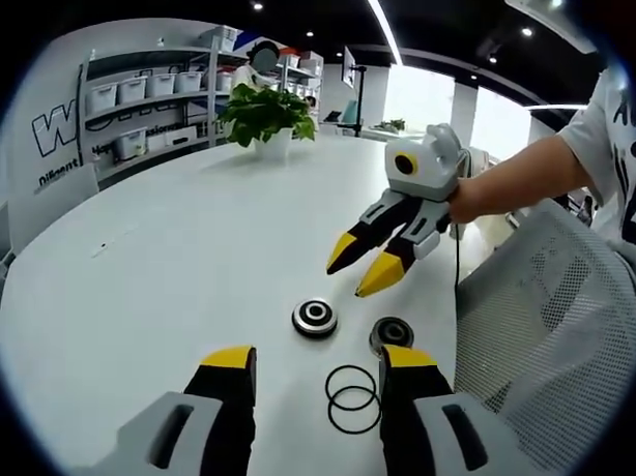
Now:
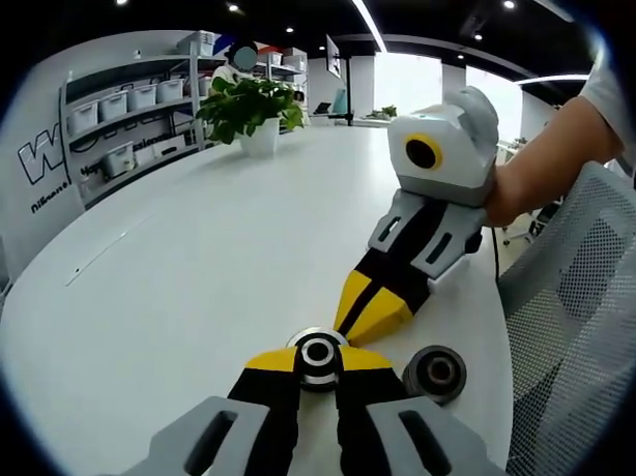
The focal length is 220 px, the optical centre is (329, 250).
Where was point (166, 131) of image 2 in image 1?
[179, 121]
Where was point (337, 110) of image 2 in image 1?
[346, 120]
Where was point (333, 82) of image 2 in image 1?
[346, 92]
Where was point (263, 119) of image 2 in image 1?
[279, 128]
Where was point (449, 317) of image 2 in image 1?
[409, 304]
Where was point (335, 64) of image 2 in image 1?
[350, 75]
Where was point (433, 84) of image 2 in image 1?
[443, 101]
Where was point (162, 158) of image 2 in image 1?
[172, 147]
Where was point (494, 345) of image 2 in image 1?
[443, 328]
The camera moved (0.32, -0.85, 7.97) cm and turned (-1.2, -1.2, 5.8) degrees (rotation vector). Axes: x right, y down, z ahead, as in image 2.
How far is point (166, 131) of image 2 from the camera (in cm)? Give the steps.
In image 1: (179, 121)
Lens distortion: too large to triangulate
Estimated depth ≈ 180.5 cm
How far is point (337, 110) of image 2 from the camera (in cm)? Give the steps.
In image 1: (346, 120)
Lens distortion: too large to triangulate
Estimated depth ≈ 168.3 cm
